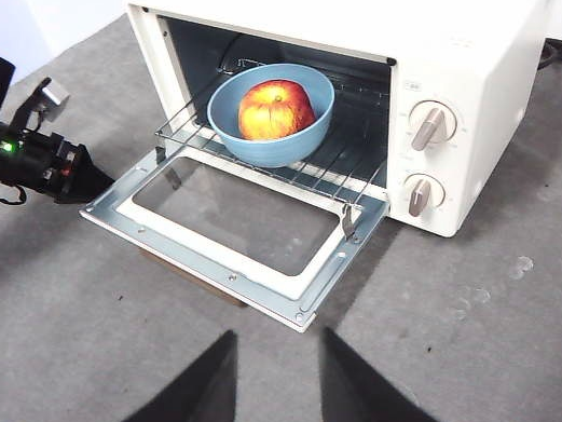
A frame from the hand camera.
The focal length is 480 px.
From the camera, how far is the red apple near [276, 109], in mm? Roughly 438 mm from the viewpoint.
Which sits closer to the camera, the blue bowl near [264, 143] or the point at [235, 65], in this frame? The blue bowl near [264, 143] is in front.
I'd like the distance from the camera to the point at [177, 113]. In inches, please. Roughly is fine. The camera is 22 in from the point at [177, 113].
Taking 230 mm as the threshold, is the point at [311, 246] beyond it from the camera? yes
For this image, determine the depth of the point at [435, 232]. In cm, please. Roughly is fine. Estimated at 47 cm.
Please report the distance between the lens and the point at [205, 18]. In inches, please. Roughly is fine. It's 18 in away.
